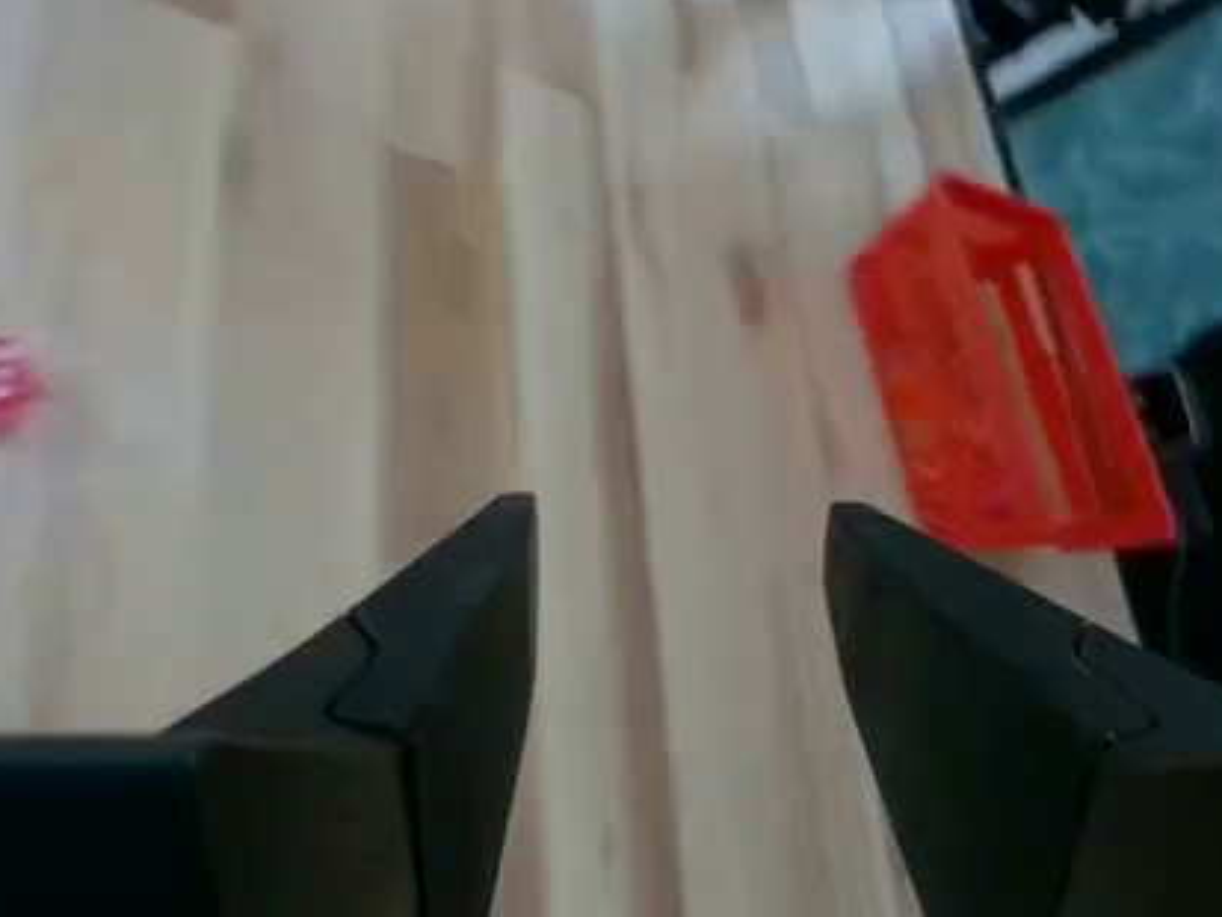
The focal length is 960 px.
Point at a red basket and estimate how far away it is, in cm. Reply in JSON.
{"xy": [1028, 462], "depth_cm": 33.7}
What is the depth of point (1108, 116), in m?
2.29
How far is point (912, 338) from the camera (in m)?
0.38
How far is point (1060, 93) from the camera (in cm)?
240.7
